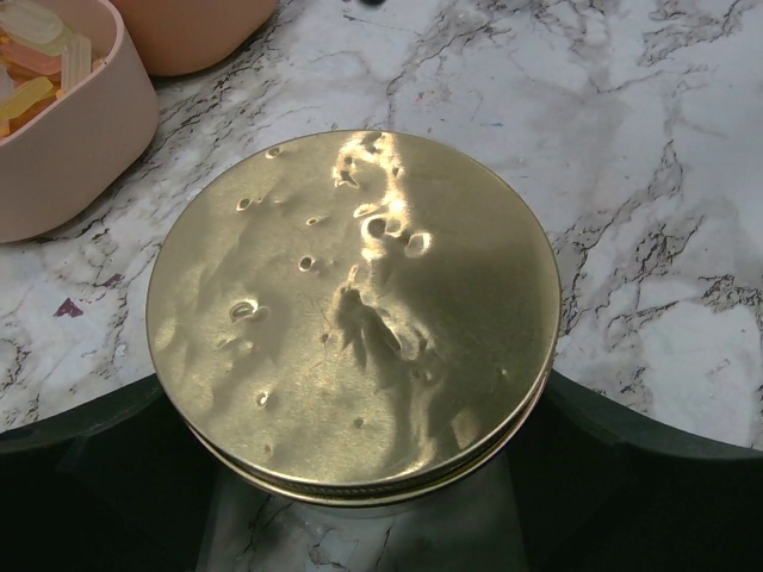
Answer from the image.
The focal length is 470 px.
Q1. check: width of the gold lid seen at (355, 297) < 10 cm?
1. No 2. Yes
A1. 2.

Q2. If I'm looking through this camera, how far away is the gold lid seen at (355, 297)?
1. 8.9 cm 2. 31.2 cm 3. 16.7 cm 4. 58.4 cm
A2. 1.

